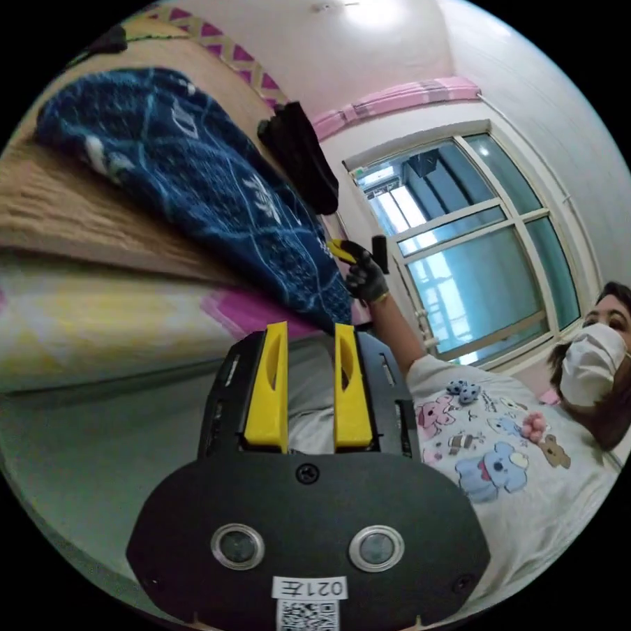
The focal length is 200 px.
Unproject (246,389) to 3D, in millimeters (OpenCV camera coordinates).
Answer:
(-29, 30, 75)

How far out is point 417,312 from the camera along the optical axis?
134.5 centimetres

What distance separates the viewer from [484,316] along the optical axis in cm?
121.8

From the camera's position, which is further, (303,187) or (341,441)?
(303,187)

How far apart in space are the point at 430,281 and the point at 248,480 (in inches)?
65.68

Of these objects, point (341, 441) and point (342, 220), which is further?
point (342, 220)

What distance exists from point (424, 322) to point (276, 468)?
153.3 cm

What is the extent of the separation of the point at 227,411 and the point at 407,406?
2.84 inches

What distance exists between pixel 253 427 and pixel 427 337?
1.526 metres

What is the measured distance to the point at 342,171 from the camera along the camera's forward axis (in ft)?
4.845

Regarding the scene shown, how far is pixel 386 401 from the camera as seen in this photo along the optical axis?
0.072 metres

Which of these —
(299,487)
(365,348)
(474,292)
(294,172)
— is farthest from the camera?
(474,292)

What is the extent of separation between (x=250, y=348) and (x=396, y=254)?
1577 millimetres

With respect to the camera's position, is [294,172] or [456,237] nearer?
[294,172]

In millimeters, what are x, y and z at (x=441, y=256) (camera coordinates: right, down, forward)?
(1006, -478, 1354)

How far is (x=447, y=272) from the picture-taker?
134.1 centimetres

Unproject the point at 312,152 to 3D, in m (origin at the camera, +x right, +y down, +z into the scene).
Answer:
(-0.008, -0.525, 0.511)

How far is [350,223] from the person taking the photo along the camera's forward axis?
1.442m

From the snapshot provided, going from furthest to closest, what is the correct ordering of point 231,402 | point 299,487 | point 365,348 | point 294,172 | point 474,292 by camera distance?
point 474,292
point 294,172
point 365,348
point 231,402
point 299,487

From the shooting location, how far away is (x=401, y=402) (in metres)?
0.072

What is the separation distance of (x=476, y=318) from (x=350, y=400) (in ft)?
5.630

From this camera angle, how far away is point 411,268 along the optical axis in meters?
1.441

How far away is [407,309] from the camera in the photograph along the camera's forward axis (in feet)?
4.351
